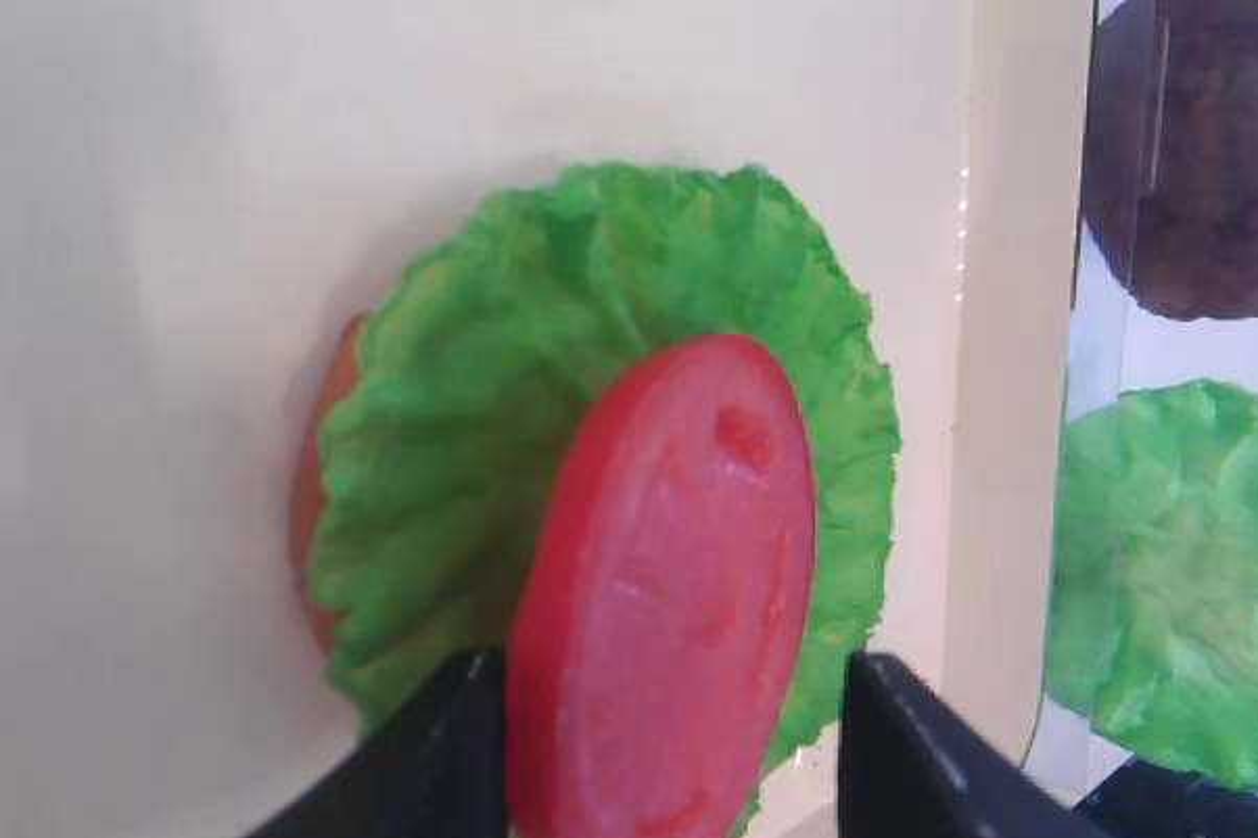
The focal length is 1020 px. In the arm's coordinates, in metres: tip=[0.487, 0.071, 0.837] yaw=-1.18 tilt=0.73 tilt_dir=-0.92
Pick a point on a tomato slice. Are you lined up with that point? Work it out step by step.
Tomato slice: pixel (665, 615)
Where the gripper would land, going straight down: (663, 684)
Offset right in the image ~ 0.001 m
Offset up in the image ~ 0.008 m
Image right, in the arm's axes = (cos(yaw), sin(yaw)) = (cos(-1.18), sin(-1.18)) = (0.381, -0.925)
Image up, in the arm's axes = (-sin(yaw), cos(yaw)) = (0.925, 0.381)
Move = offset right * image right + offset up * image up = 0.001 * (0.381, -0.925) + 0.008 * (0.925, 0.381) = (0.008, 0.002) m
Target = tip + move = (0.487, 0.071) + (0.008, 0.002) = (0.495, 0.073) m
Length of the move = sqrt(0.008**2 + 0.002**2) = 0.008 m
Lined up (within 0.02 m)? 0.008 < 0.02, so yes
